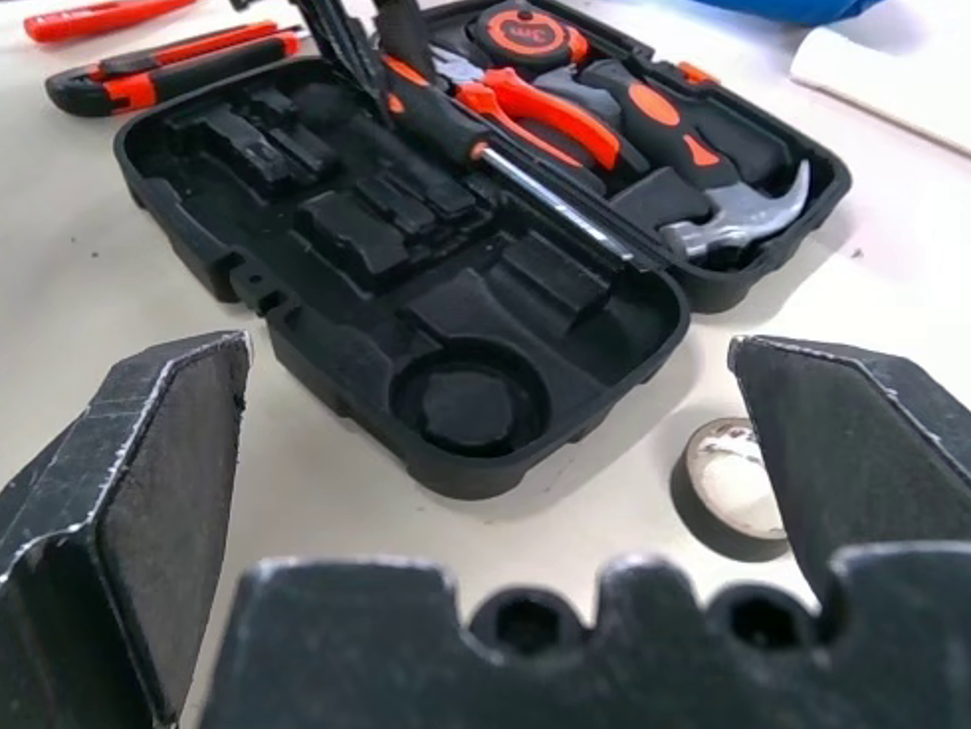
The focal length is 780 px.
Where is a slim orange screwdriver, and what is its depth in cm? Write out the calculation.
Location: (117, 12)
Opposite edges: (25, 33), (196, 0)
Span in the image = √((196 - 25)² + (33 - 0)²) = 174 px
True span ≈ 10.1 cm
Distance = focal length · true span / span in the image = 780 · 10.1 / 174 = 45.3 cm
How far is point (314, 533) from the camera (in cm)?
25.2
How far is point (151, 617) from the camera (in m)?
0.064
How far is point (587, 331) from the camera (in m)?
0.302
